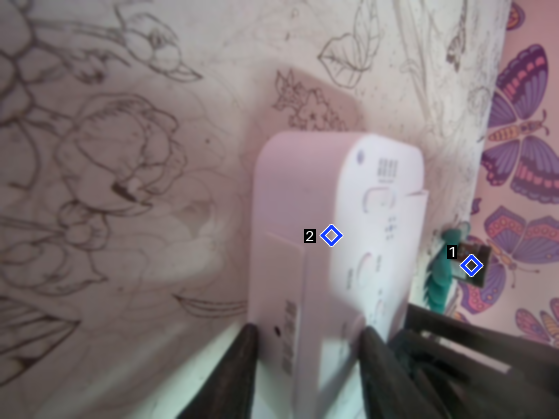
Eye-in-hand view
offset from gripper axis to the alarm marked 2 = right: 6 millimeters and up: 50 millimeters
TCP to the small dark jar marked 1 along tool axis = 243 millimeters
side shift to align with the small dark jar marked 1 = right: 269 millimeters
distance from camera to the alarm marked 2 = 69 millimeters
